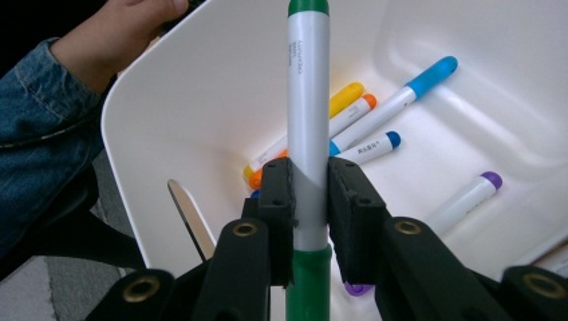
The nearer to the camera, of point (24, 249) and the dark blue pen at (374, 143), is the dark blue pen at (374, 143).
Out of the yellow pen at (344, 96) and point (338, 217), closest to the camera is point (338, 217).
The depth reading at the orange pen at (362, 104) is 26cm.
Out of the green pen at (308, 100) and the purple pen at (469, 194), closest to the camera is the green pen.
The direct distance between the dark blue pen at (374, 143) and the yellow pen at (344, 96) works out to 5cm.
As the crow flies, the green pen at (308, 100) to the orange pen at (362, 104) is 17cm.
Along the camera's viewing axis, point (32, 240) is 34cm out.
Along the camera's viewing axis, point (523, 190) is 21cm out.
